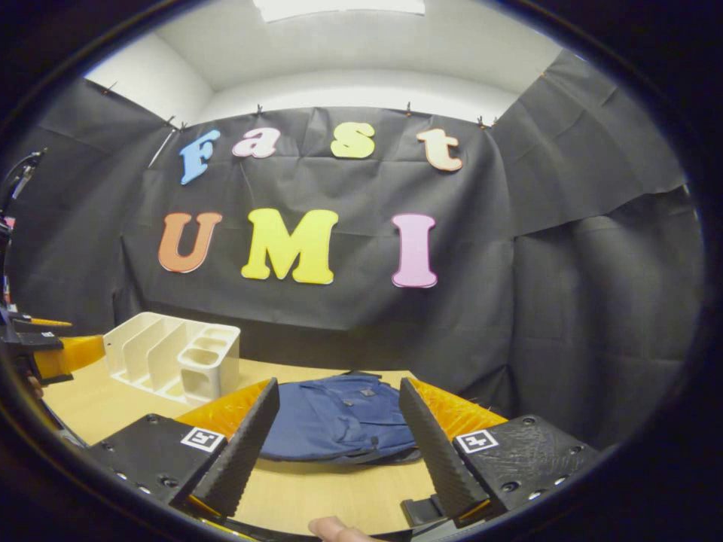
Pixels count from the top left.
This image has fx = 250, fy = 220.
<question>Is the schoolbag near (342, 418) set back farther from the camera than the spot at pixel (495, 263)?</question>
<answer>no</answer>
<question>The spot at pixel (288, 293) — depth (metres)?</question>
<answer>The spot at pixel (288, 293) sits about 0.857 m away.</answer>
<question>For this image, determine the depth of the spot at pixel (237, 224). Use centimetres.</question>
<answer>91.3 cm from the camera.</answer>
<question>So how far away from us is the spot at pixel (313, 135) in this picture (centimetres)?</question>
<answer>102.9 cm from the camera.</answer>
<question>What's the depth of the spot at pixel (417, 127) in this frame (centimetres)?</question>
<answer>104.1 cm.</answer>
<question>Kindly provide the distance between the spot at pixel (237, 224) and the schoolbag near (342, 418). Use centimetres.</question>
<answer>The distance is about 90.1 cm.</answer>
